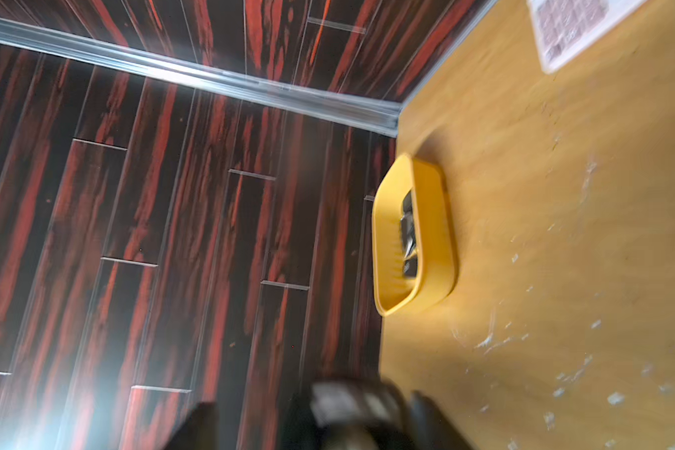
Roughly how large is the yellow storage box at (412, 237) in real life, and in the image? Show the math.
Real size ≈ 22.6 cm
Opposite edges: (409, 156), (416, 310)
Size in the image = √((416 − 409)² + (310 − 156)²) = 154 px
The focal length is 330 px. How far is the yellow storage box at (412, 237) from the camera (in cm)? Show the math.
Depth = focal length × real size ÷ size in the image = 330 × 22.6 ÷ 154 = 48.4 cm
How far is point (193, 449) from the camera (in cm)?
8.3
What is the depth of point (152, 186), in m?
0.744
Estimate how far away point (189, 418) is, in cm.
8.8
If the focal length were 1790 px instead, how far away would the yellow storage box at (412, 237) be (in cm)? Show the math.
Depth = focal length × real size ÷ size in the image = 1790 × 22.6 ÷ 154 = 262.7 cm
